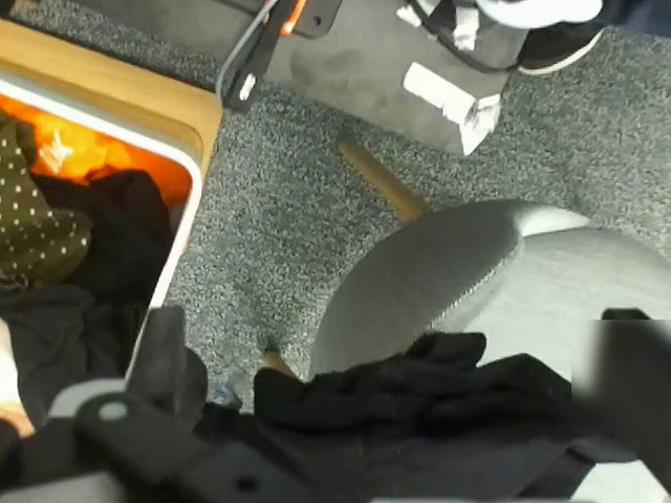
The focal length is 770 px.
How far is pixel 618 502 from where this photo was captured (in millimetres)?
1083

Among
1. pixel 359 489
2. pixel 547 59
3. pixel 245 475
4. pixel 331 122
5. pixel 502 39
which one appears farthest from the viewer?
pixel 331 122

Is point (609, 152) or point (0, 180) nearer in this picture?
point (0, 180)

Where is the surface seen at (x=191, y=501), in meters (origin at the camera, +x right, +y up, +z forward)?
(-0.017, -0.029, 0.088)

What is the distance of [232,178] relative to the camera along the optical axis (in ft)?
4.472

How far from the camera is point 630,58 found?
4.576ft

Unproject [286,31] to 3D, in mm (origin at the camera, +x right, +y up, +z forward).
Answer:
(-39, 172, 595)

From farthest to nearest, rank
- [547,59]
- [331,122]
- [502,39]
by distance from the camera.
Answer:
[331,122] → [547,59] → [502,39]

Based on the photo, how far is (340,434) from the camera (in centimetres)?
55.5

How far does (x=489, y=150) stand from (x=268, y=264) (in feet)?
1.470

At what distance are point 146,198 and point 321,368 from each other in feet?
0.919

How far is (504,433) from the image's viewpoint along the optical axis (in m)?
0.571

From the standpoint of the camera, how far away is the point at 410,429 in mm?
562

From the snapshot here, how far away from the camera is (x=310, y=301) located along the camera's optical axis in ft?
4.739

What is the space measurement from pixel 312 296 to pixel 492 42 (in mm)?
872

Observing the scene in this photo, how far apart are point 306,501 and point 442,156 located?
1359 millimetres

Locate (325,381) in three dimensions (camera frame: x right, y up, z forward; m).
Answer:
(-0.009, -0.098, 0.581)

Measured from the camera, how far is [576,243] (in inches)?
37.55

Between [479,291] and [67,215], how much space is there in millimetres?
339

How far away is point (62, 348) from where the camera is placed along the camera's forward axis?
57.9 centimetres

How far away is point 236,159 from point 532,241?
0.595 metres

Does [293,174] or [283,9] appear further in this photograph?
[293,174]
